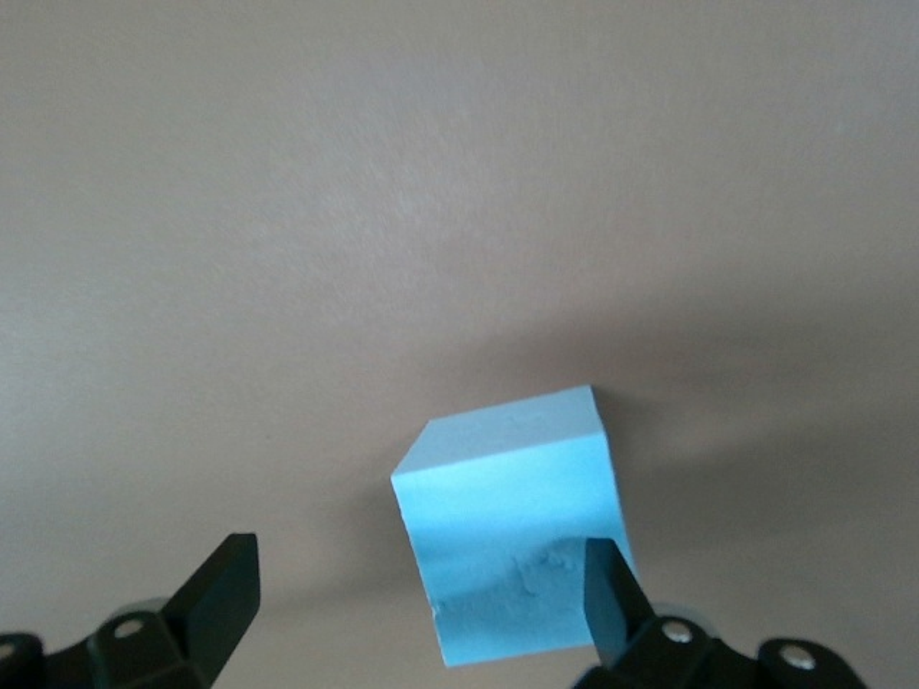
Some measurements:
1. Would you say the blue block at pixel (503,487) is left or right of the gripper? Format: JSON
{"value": "right"}
